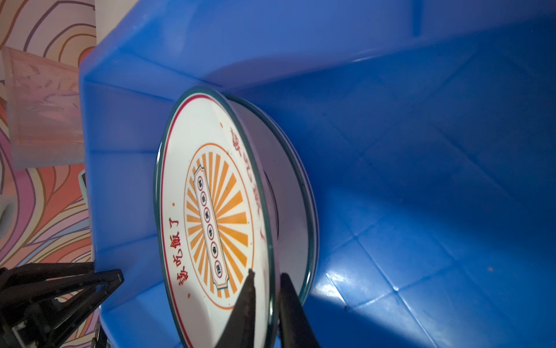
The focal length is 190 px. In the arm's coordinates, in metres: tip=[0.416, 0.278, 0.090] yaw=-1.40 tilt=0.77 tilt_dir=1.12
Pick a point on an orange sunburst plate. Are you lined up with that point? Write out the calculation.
Orange sunburst plate: pixel (210, 211)
Spot straight below the gripper: (286, 267)
Gap right in the picture ≈ -0.076 m
Gap up in the picture ≈ 0.017 m
Picture right, in the arm's axes = (cos(yaw), sin(yaw)) = (cos(-1.40), sin(-1.40)) = (0.170, -0.985)
Picture up, in the arm's axes = (-sin(yaw), cos(yaw)) = (0.985, 0.170)
Move = gap right * picture right + gap up * picture up = -0.076 * (0.170, -0.985) + 0.017 * (0.985, 0.170) = (0.004, 0.078) m
Goal = tip + move = (0.416, 0.278) + (0.004, 0.078) = (0.420, 0.356) m
Length of the move = sqrt(0.004^2 + 0.078^2) = 0.078 m
Lined up (within 0.02 m)? 0.078 >= 0.02, so no
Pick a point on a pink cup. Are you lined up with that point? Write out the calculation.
Pink cup: pixel (45, 105)
Spot straight below the gripper: (286, 267)
Gap right in the picture ≈ -0.225 m
Gap up in the picture ≈ 0.107 m
Picture right, in the arm's axes = (cos(yaw), sin(yaw)) = (cos(-1.40), sin(-1.40)) = (0.170, -0.985)
Picture up, in the arm's axes = (-sin(yaw), cos(yaw)) = (0.985, 0.170)
Move = gap right * picture right + gap up * picture up = -0.225 * (0.170, -0.985) + 0.107 * (0.985, 0.170) = (0.067, 0.240) m
Goal = tip + move = (0.416, 0.278) + (0.067, 0.240) = (0.483, 0.518) m
Length of the move = sqrt(0.067^2 + 0.240^2) = 0.249 m
Lined up (within 0.02 m)? 0.249 >= 0.02, so no
